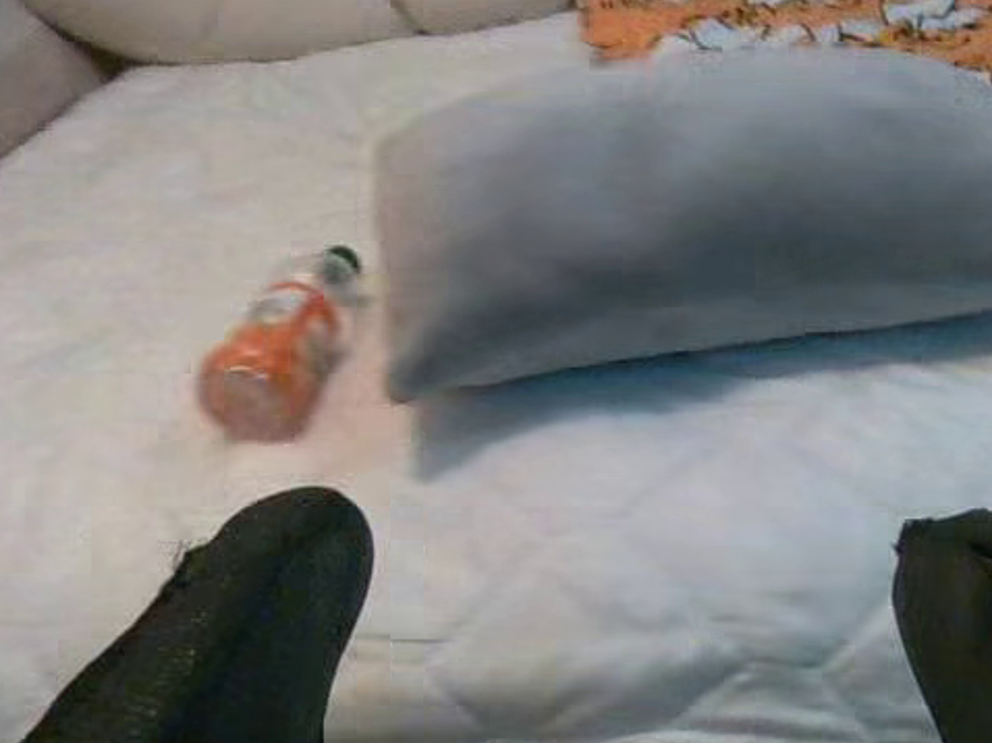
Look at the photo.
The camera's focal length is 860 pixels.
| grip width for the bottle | 5.7cm |
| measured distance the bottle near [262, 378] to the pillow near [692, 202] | 23.8cm |
